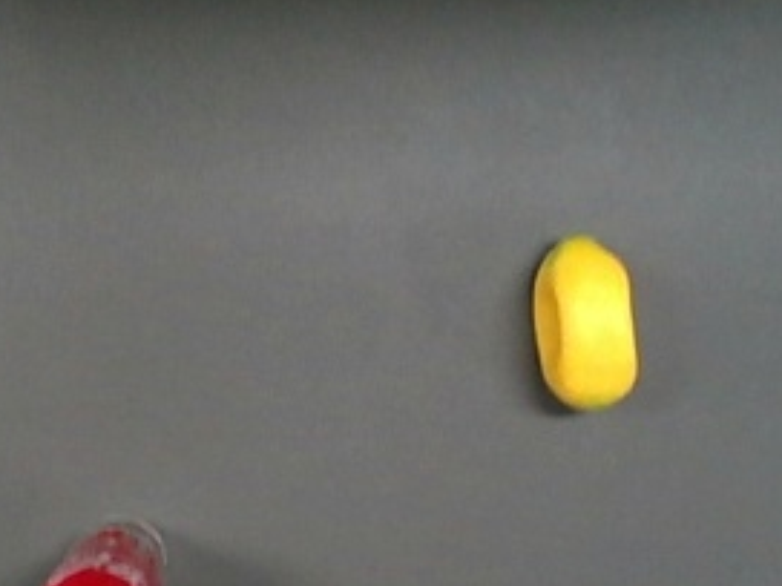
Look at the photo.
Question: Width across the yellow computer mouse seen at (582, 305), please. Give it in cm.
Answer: roughly 4.8 centimeters

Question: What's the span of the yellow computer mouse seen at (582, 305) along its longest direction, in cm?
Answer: roughly 8.8 centimeters

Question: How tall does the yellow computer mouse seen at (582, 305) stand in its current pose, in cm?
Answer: roughly 5.1 centimeters

